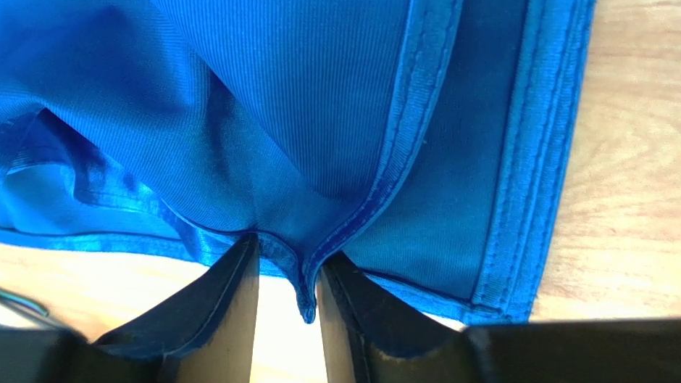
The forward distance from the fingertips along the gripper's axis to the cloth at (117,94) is 17mm.
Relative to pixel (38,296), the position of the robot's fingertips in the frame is higher.
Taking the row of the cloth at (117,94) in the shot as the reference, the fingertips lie below it.
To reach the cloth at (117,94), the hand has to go left.
